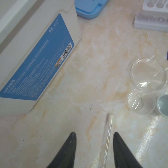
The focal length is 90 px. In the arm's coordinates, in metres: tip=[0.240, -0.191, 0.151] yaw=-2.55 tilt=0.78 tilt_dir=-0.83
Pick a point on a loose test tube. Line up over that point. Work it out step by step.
Loose test tube: at (109, 127)
Going straight down, the gripper lands at: (101, 124)
Gap right in the picture ≈ 0.017 m
Gap up in the picture ≈ -0.008 m
Picture right, in the arm's axes = (cos(yaw), sin(yaw)) = (cos(-2.55), sin(-2.55)) = (-0.830, -0.558)
Picture up, in the arm's axes = (-sin(yaw), cos(yaw)) = (0.558, -0.830)
Move = gap right × picture right + gap up × picture up = 0.017 × (-0.830, -0.558) + (-0.008) × (0.558, -0.830) = (-0.019, -0.003) m
New position = tip + move = (0.240, -0.191) + (-0.019, -0.003) = (0.221, -0.194) m
Length of the move = √((-0.019)² + (-0.003)²) = 0.019 m
Already lined up (within 0.02 m)? 0.019 < 0.02, so yes
